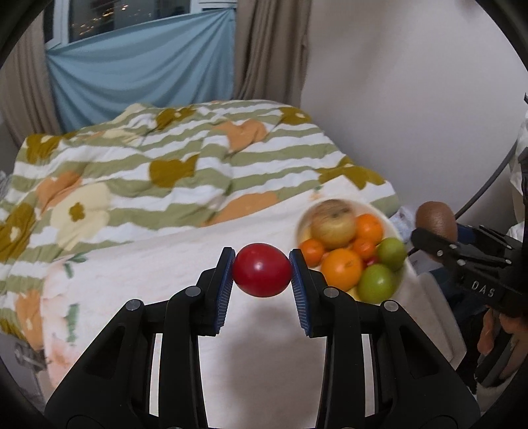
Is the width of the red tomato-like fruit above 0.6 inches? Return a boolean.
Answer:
True
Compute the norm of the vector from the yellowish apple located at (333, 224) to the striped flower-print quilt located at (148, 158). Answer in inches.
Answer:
Just about 25.2 inches.
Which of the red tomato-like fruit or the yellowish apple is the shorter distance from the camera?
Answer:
the red tomato-like fruit
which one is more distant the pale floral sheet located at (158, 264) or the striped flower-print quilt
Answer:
I'd go with the striped flower-print quilt.
